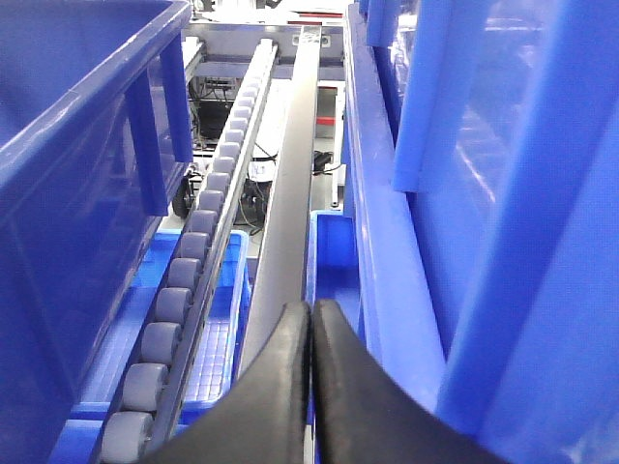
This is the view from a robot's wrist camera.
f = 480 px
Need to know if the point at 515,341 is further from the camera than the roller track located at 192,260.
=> no
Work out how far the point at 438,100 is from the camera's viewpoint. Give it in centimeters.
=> 17.4 centimeters
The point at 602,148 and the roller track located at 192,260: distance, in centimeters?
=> 34.9 centimeters
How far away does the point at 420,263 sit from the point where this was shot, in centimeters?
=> 17.0 centimeters
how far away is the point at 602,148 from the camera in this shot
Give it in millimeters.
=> 90 millimeters
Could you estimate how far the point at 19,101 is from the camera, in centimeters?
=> 51.2 centimeters
